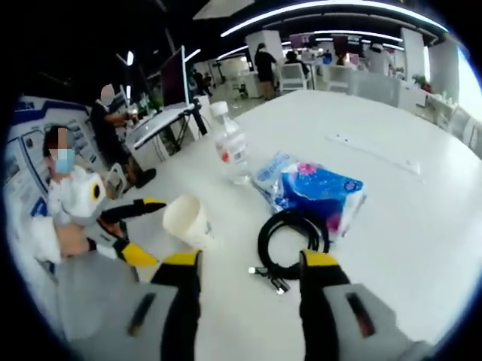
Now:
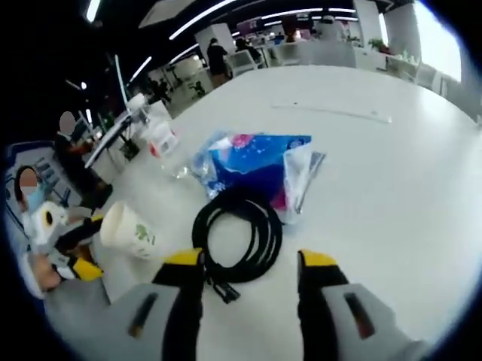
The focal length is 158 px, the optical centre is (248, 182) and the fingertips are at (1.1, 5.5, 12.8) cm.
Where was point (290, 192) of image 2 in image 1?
[341, 222]
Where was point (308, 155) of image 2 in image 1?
[359, 197]
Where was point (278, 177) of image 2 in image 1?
[336, 209]
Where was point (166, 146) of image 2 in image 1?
[239, 155]
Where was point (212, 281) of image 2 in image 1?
[271, 276]
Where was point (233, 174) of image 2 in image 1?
[300, 197]
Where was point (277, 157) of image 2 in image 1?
[339, 195]
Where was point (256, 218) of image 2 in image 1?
[313, 235]
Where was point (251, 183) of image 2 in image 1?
[313, 208]
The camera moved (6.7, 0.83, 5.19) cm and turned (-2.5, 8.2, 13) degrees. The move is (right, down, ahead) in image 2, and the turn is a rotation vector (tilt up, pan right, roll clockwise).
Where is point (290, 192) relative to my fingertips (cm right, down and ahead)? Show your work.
Same point in image 1: (341, 222)
Lens distortion: too large to triangulate
Estimated depth: about 14.5 cm
Right of the camera: about 4.0 cm
Down from the camera: about 1.0 cm
From the fingertips = (right, down, depth) - fingertips = (4.0, 1.0, 14.5) - (1.1, 5.5, 12.8) = (2.9, -4.5, 1.7) cm
Would the fingertips close on that exact spot? no
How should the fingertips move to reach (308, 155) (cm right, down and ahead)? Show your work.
Same point in image 1: (359, 197)
Lens distortion: too large to triangulate
Estimated depth: about 15.1 cm
Right of the camera: about 6.1 cm
Down from the camera: about -2.8 cm
From the fingertips = (right, down, depth) - fingertips = (6.1, -2.8, 15.1) - (1.1, 5.5, 12.8) = (5.0, -8.3, 2.3) cm
Would the fingertips close on that exact spot? no
